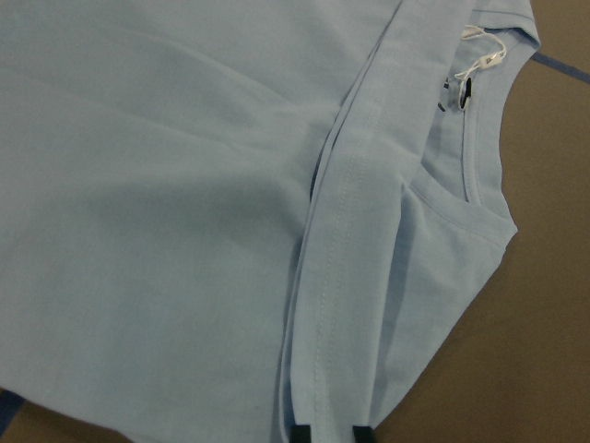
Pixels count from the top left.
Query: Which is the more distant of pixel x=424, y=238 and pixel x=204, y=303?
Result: Pixel x=424, y=238
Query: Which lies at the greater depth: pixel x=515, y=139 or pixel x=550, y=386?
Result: Pixel x=515, y=139
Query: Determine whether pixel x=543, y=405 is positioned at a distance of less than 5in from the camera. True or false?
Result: False
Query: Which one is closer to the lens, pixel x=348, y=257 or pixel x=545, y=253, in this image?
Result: Pixel x=348, y=257
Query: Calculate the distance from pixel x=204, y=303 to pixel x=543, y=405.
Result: 6.6in
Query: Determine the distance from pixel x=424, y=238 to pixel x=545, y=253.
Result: 2.8in
